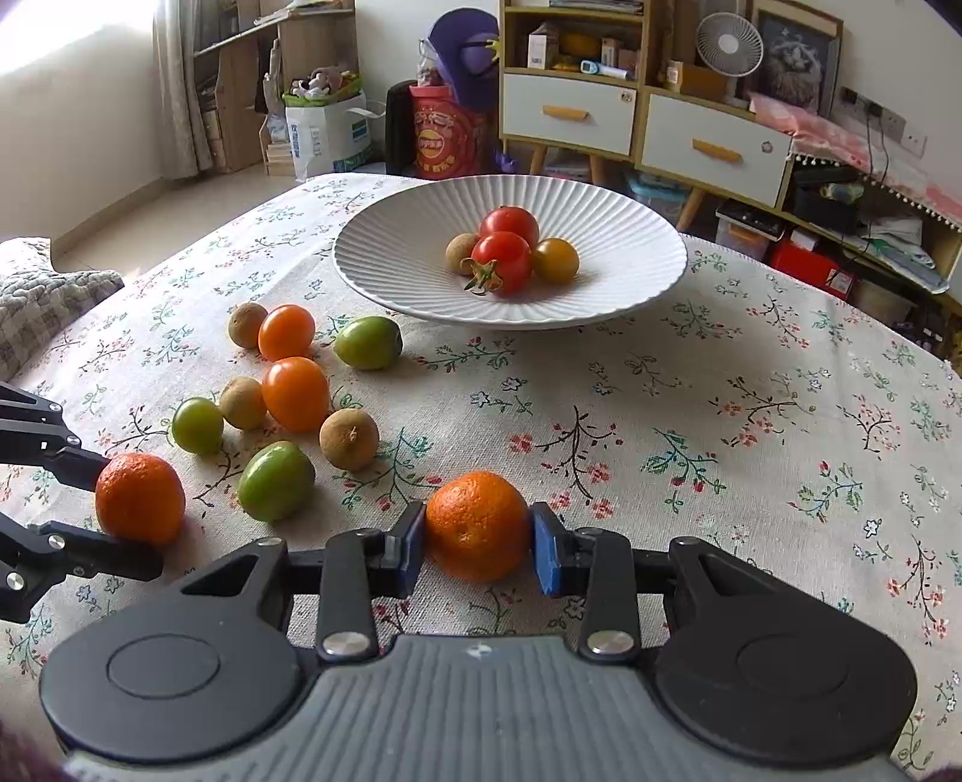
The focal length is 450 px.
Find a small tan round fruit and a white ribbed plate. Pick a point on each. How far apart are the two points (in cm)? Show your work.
Small tan round fruit: at (349, 432), depth ≈ 16.8 cm
White ribbed plate: at (389, 254), depth ≈ 25.8 cm
Gap across the image ≈ 10.3 cm
Depth gap = 25.8 - 16.8 = 9.0 cm
Total distance = √(gap across the image² + depth gap²) = √(10.3² + 9.0²) = 13.7 cm
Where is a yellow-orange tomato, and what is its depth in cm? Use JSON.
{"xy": [285, 335], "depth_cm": 21.7}
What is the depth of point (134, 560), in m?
0.126
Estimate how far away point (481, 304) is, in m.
0.231
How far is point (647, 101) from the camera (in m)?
0.811
